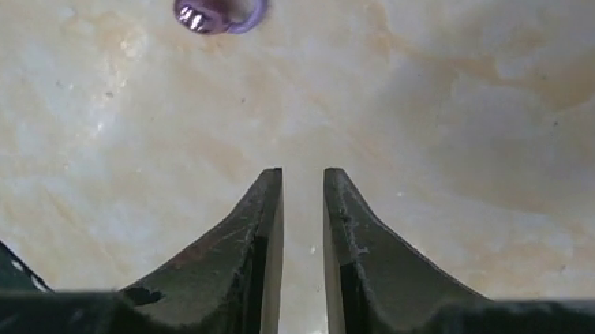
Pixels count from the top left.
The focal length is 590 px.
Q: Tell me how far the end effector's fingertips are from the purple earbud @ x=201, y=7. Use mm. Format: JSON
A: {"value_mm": 67}
